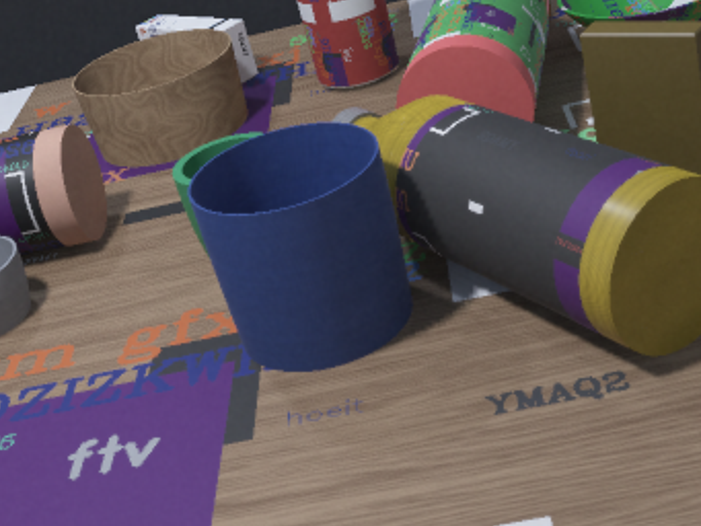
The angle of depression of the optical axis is 29 deg.
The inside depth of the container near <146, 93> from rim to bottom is 0.05 m.
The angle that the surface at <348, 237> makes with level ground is 89 deg.
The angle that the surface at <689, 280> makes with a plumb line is 0 deg.
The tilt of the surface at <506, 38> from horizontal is 44 deg.
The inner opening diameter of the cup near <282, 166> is 0.08 m.
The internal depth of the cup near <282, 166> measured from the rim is 0.07 m.
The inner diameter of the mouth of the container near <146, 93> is 0.10 m.
